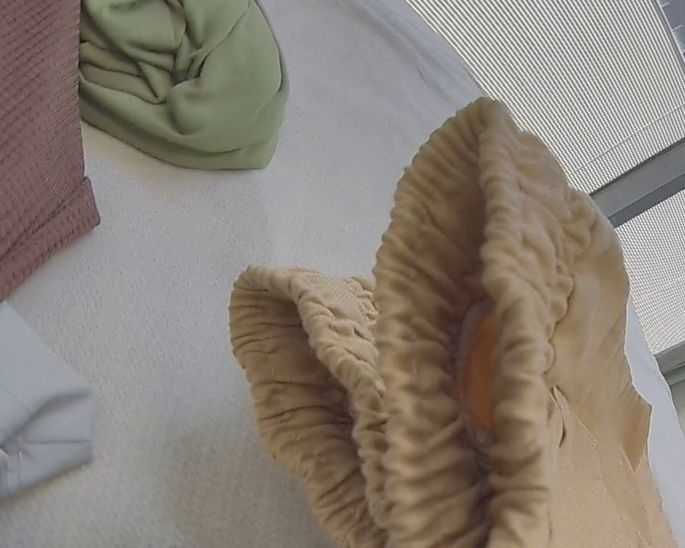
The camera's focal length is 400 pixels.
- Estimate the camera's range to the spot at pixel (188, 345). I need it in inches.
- 4 inches
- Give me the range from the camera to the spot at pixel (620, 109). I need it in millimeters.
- 1052 millimeters
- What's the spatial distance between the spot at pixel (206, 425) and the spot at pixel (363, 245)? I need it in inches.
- 4 inches
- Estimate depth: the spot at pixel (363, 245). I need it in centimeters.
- 19 centimeters
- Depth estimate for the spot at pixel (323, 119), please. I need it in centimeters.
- 23 centimeters
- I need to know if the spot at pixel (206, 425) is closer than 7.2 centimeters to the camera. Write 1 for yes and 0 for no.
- 0
